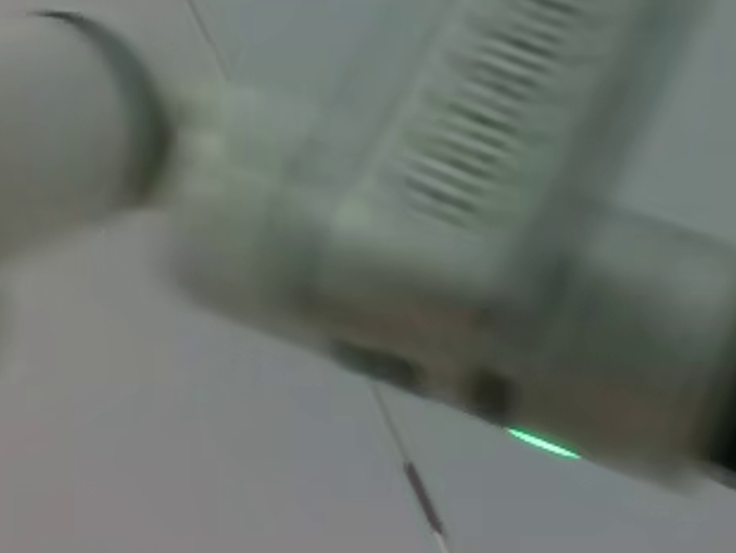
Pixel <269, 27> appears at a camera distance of 78 centimetres.
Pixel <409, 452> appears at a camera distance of 77 centimetres.
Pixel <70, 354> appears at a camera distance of 77 centimetres.
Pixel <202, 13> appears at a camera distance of 78 centimetres.
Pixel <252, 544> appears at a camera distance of 77 centimetres.
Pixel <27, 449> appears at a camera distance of 77 centimetres.
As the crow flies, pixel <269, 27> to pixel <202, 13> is 4 centimetres.
